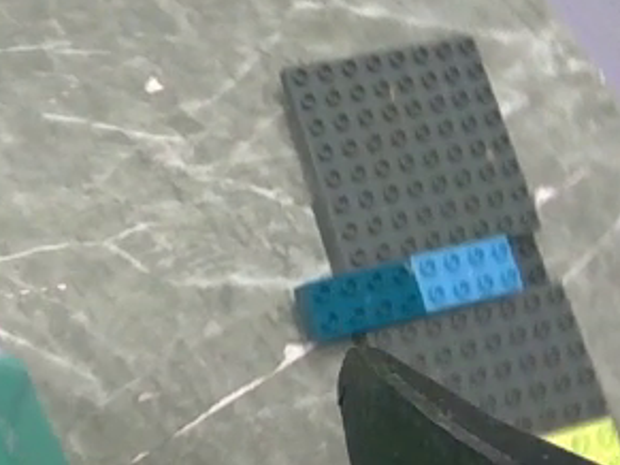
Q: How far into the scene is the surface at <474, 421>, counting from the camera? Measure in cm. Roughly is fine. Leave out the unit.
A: 11
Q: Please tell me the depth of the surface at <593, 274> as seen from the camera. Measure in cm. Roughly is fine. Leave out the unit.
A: 61
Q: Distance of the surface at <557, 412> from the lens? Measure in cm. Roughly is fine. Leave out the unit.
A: 55
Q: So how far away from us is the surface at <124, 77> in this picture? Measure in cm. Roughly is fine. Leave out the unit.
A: 54
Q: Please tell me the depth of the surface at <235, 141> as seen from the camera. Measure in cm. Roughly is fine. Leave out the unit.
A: 56
